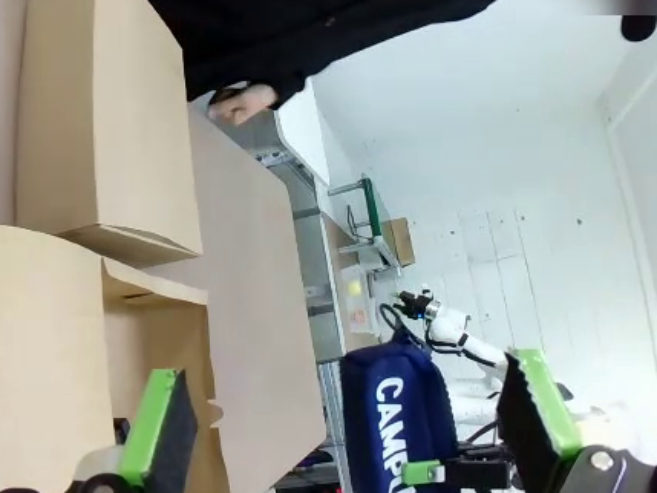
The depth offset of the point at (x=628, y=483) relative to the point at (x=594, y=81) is -309 centimetres.
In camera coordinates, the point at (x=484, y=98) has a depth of 328 centimetres.
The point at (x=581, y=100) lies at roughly 337 centimetres from the camera.
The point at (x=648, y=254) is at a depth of 312 centimetres.
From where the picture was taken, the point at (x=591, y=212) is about 332 centimetres away.
